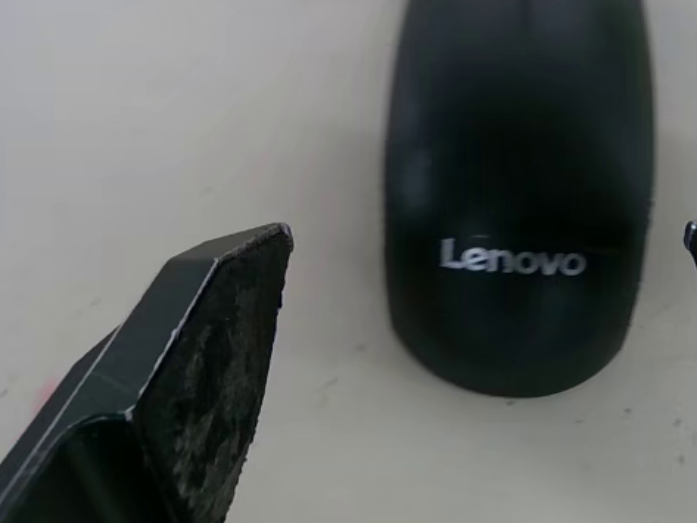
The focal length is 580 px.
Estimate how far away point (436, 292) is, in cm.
11.0
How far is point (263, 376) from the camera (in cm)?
8.3
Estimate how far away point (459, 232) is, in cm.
10.9
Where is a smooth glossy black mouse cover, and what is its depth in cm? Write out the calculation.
Pixel: (485, 195)
Edge pixels: (386, 154), (652, 164)
Apparent span = √((652 - 386)² + (164 - 154)²) = 266 px
Actual span ≈ 5.4 cm
Depth = focal length · actual span / apparent span = 580 · 5.4 / 266 = 11.8 cm
